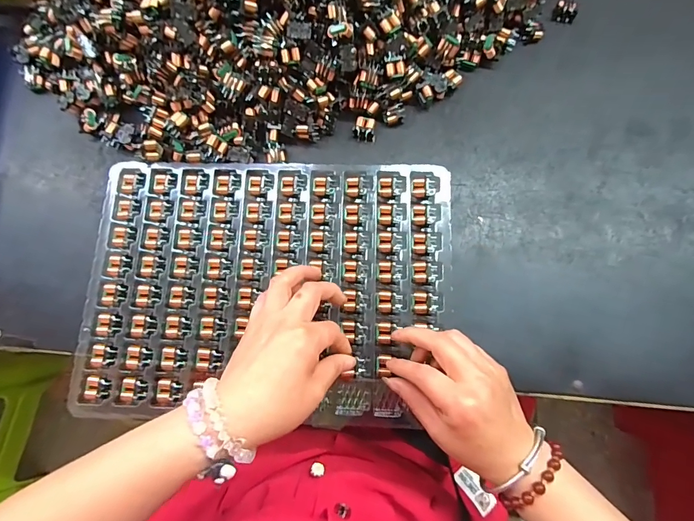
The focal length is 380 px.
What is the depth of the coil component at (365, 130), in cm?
39.0
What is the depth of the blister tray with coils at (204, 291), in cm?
35.6
